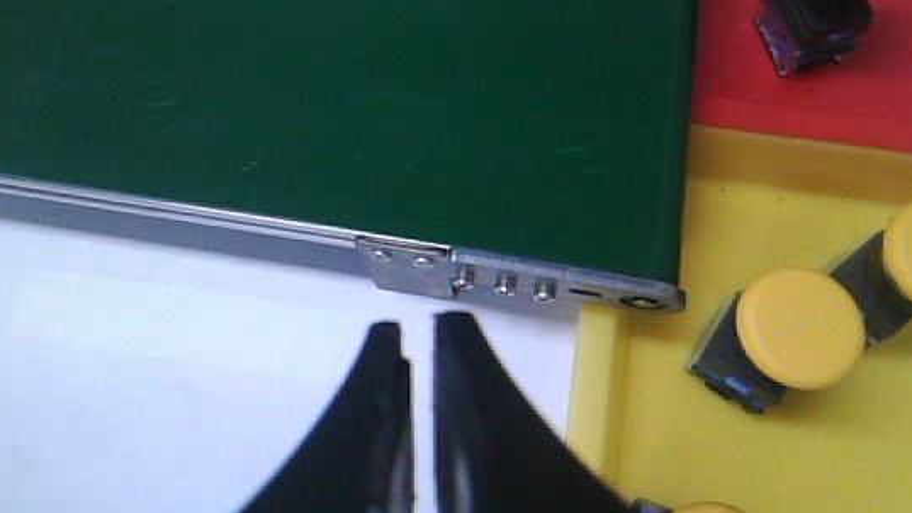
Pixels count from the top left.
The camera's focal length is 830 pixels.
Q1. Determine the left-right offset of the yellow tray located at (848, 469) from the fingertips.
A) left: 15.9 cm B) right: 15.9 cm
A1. B

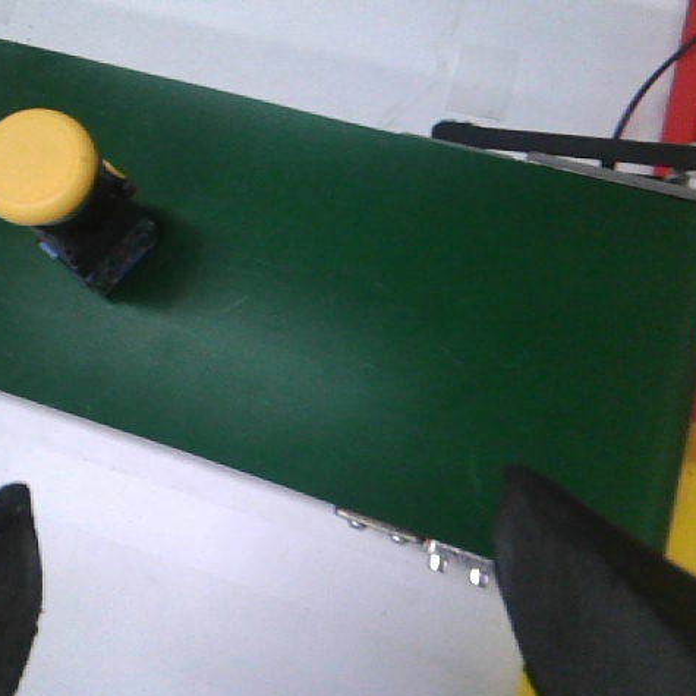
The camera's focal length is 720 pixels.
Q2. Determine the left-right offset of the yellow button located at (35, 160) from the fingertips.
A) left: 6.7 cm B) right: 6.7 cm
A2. A

